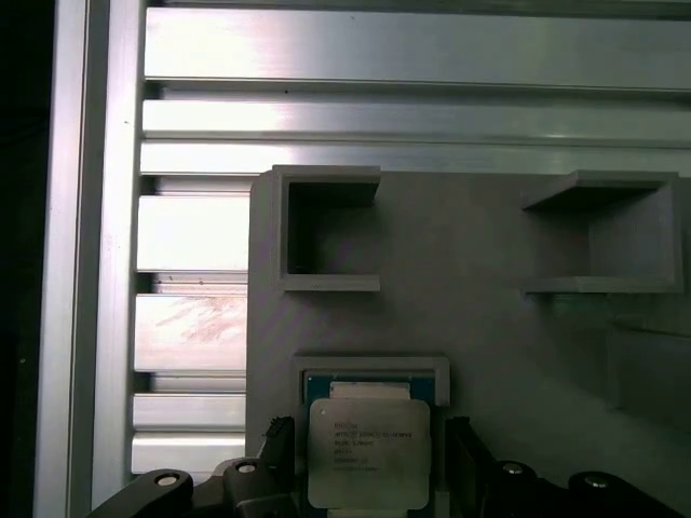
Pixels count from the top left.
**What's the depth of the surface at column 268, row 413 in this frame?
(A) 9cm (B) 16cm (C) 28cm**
(B) 16cm

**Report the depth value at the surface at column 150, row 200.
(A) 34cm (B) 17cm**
(B) 17cm

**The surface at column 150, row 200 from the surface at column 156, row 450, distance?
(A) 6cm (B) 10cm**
(B) 10cm

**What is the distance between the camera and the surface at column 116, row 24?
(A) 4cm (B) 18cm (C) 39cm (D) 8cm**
(B) 18cm

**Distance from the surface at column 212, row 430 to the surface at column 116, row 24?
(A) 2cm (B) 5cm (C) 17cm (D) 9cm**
(C) 17cm

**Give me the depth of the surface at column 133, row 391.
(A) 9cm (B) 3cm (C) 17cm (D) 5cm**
(C) 17cm

